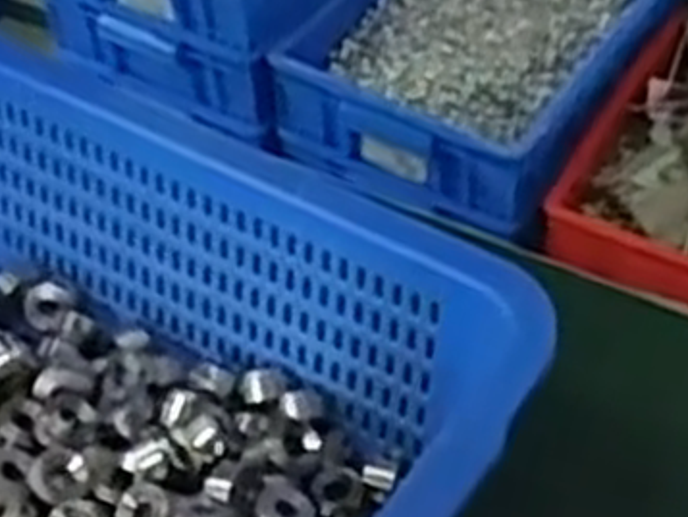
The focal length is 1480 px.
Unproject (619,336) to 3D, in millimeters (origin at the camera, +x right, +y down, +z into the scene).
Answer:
(101, 29, 540)

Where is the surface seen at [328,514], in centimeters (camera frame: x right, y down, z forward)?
(-0.5, 8.6, 50.1)

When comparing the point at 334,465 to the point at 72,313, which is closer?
the point at 334,465

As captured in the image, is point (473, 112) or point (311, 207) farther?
point (473, 112)

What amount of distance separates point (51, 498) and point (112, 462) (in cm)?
2.3

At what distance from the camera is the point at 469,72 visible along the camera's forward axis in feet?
5.277

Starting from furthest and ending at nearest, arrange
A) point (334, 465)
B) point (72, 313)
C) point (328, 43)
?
point (328, 43), point (72, 313), point (334, 465)

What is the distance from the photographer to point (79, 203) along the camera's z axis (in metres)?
0.560

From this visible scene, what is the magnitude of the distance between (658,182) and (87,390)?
108.3 centimetres

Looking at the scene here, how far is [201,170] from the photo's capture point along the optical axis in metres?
0.510

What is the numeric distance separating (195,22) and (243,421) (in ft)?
3.864

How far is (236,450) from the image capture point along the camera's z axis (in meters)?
0.504

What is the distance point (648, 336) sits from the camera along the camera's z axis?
0.547 m

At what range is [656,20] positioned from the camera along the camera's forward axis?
1.628 meters

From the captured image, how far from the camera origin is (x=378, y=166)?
1.589 m

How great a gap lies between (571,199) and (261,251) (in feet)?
3.523

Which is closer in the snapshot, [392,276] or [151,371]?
[392,276]

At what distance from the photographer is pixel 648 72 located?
1646 mm

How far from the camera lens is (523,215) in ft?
4.950

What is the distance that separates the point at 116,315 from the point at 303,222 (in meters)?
0.117

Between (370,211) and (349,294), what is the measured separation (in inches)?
1.31

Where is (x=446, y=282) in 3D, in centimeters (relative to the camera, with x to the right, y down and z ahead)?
(3.2, 0.8, 46.4)

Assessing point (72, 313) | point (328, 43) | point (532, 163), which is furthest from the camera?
point (328, 43)
